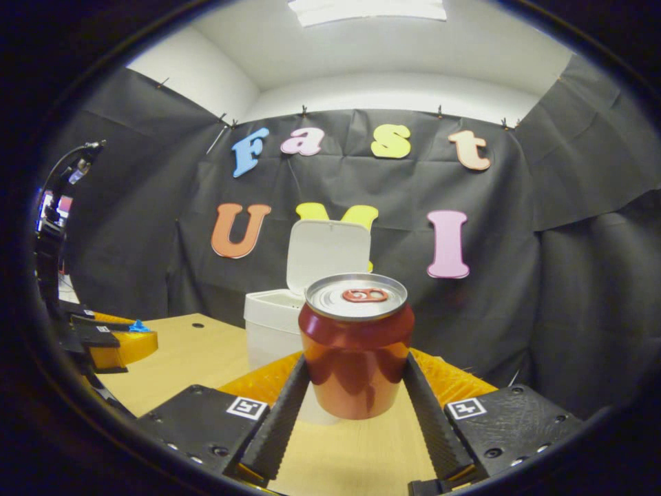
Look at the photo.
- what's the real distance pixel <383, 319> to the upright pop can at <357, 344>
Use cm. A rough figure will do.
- Approx. 2 centimeters
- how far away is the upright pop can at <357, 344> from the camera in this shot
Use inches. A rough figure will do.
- Approx. 4 inches
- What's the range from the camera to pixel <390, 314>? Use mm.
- Approx. 95 millimeters
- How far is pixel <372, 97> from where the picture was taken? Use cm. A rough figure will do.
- Approx. 111 centimeters
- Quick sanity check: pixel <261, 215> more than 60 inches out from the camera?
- Nope
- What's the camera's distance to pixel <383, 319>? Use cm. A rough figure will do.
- Approx. 9 centimeters
